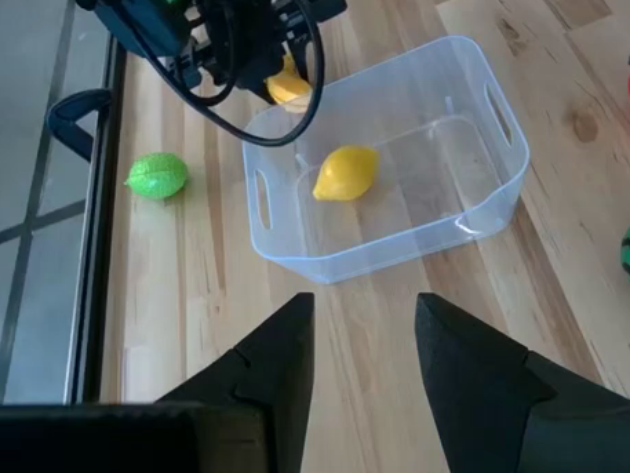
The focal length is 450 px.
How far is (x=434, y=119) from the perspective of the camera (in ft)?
1.303

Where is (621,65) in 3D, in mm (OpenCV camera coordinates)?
(250, -140, 352)

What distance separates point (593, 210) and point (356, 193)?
0.182 meters

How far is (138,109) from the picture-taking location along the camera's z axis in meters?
0.572

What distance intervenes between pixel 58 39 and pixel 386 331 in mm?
3229

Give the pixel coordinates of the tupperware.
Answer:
(494, 193)

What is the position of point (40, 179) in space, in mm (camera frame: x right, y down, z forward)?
(-1349, -278, 2239)

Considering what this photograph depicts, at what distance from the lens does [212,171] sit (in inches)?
18.63

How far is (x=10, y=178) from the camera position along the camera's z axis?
7.668 feet

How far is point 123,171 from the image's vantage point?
0.536 m

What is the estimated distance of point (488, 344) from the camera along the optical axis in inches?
3.02

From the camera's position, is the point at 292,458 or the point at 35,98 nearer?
the point at 292,458

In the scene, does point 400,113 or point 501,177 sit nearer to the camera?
point 501,177

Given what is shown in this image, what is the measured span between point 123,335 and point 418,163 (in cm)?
31.3

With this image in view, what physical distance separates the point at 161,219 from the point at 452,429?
43.2 cm

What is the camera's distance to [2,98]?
2.750m

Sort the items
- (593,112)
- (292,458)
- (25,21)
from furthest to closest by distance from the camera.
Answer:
(25,21) → (593,112) → (292,458)

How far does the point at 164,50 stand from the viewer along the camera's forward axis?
1.100 feet
